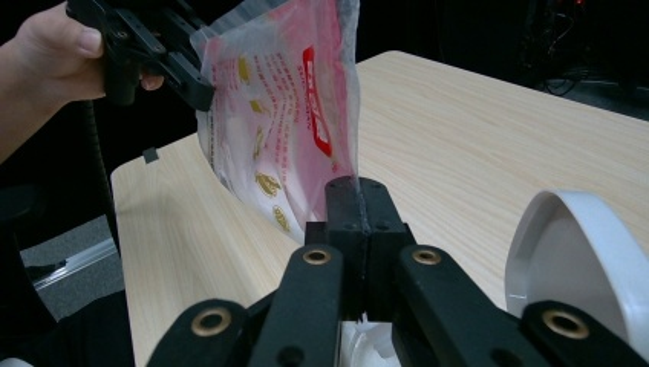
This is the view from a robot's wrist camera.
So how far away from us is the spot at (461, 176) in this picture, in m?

Looks like 0.381 metres.

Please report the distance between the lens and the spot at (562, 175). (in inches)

About 14.0 inches from the camera.

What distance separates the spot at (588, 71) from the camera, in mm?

The depth is 1575 millimetres.

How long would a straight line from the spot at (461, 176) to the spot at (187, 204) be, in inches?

roughly 13.5 inches

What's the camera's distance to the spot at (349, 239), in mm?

Close to 79 millimetres.

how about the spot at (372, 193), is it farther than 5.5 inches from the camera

no

